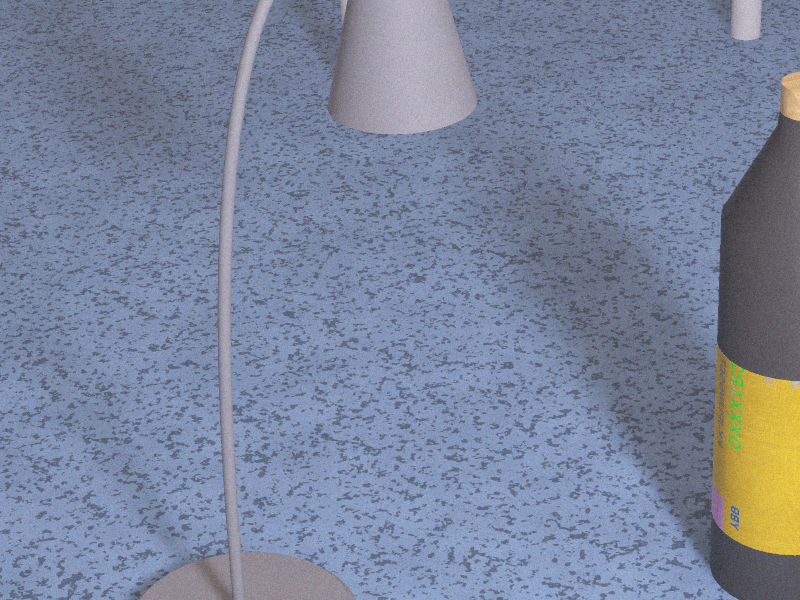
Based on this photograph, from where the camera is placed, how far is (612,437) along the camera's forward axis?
1.360 meters

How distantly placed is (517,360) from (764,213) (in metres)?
0.393

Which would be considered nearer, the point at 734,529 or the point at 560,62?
the point at 734,529

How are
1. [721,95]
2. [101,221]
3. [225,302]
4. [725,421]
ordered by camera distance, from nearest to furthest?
1. [225,302]
2. [725,421]
3. [101,221]
4. [721,95]

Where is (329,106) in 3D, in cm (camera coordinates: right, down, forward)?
(-3.9, -10.6, 113.3)

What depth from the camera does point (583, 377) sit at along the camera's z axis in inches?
56.24

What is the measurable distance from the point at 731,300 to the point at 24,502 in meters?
0.486

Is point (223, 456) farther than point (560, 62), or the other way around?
point (560, 62)

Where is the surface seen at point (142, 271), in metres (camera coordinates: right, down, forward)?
(-0.200, -0.022, 1.598)

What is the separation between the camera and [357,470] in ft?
4.392

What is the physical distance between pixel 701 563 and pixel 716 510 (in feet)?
0.169

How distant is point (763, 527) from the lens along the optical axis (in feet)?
3.826

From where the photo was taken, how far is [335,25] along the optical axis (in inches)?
80.43

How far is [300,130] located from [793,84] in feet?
2.631

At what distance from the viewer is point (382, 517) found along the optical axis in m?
1.291

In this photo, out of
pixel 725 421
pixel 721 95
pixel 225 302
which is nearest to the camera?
pixel 225 302

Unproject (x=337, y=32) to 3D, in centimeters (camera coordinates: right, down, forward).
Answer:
(-6.1, -26.3, 202.6)

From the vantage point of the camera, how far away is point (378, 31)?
3.580 ft

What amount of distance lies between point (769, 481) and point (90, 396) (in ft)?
1.677

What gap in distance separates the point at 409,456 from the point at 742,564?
0.841 ft

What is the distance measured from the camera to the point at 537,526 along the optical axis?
1274 millimetres

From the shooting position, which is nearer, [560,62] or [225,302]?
[225,302]

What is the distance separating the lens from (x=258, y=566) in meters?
1.220
